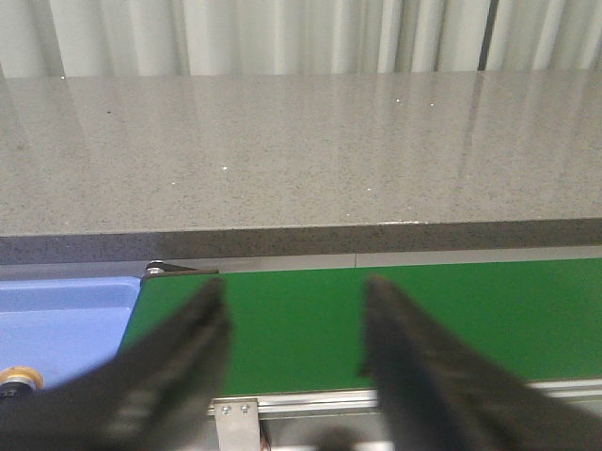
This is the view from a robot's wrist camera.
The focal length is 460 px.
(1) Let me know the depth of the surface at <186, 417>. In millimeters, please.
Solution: 88 mm
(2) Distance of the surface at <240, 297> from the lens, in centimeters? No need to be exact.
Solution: 45 cm
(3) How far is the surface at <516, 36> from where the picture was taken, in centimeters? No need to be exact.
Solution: 108 cm
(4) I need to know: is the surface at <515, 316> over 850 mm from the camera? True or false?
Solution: False
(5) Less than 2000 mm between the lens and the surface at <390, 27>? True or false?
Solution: True
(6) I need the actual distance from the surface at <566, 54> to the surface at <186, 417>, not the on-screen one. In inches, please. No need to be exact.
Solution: 50 in
